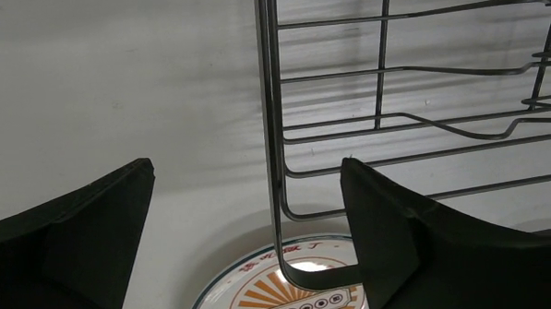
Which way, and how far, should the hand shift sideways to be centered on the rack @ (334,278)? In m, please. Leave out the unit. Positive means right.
0.039
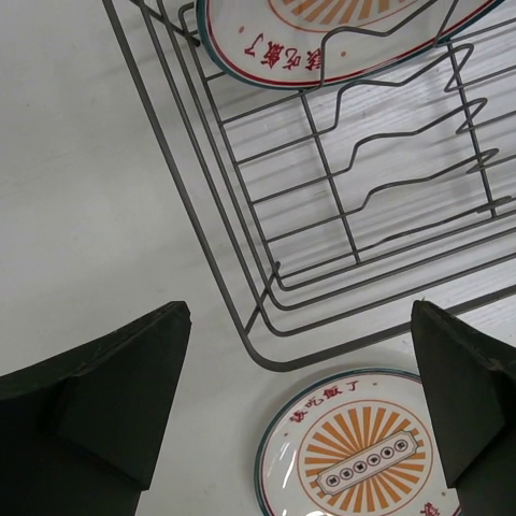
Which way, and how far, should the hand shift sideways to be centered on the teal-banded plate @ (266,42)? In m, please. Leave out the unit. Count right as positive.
-0.021
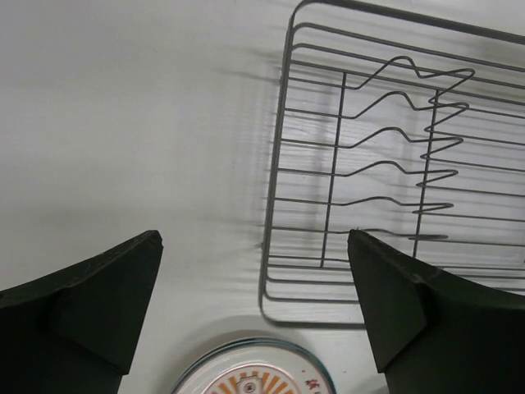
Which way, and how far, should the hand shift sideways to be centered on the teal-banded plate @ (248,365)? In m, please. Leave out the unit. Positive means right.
-0.012
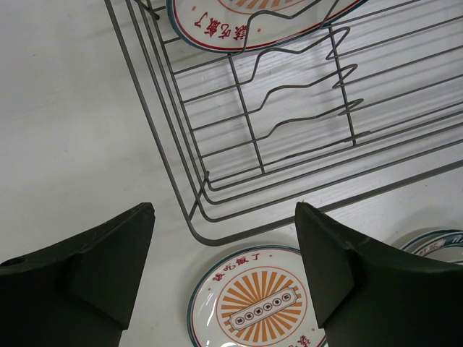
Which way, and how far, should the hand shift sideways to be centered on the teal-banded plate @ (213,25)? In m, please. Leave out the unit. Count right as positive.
-0.011
